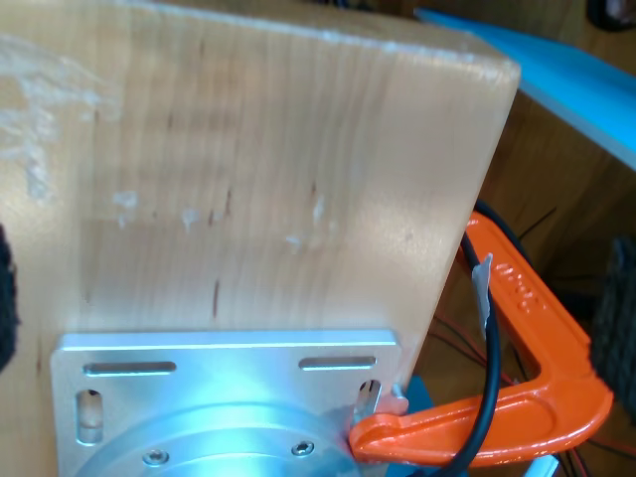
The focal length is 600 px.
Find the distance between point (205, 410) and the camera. 8.8 inches
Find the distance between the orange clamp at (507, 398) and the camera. 9.7 inches
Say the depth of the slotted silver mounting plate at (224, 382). 8.7 inches
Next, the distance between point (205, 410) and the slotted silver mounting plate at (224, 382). 0.5 inches
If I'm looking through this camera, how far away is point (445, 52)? 7.2 inches
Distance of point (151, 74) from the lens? 6.6 inches
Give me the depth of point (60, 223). 7.1 inches
